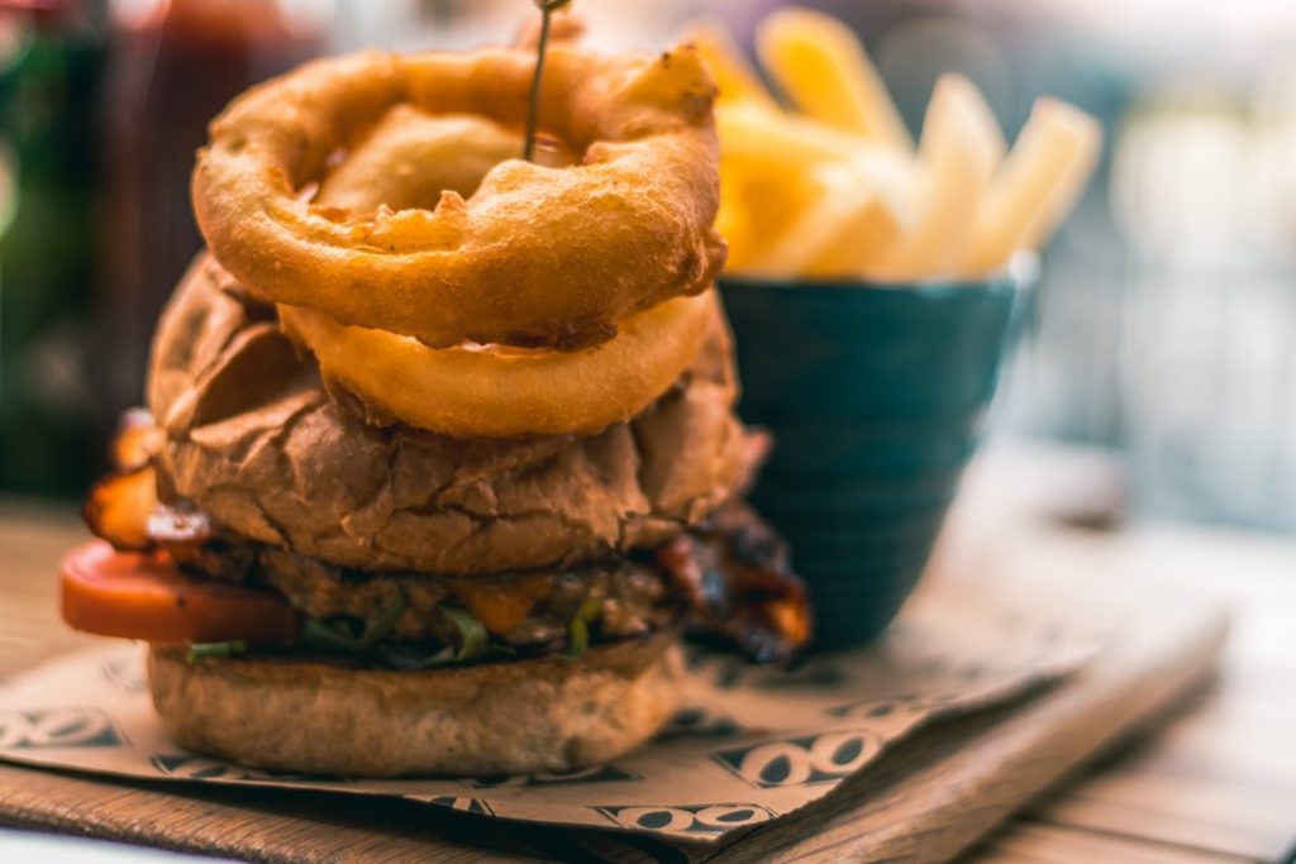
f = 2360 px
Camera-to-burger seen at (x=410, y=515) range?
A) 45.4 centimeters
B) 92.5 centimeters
A
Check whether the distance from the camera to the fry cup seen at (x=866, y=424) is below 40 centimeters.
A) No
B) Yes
A
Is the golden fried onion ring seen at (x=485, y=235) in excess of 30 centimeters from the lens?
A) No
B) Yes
B
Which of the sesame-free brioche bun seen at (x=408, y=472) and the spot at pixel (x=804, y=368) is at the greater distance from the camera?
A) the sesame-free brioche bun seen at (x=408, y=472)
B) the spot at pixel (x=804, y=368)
B
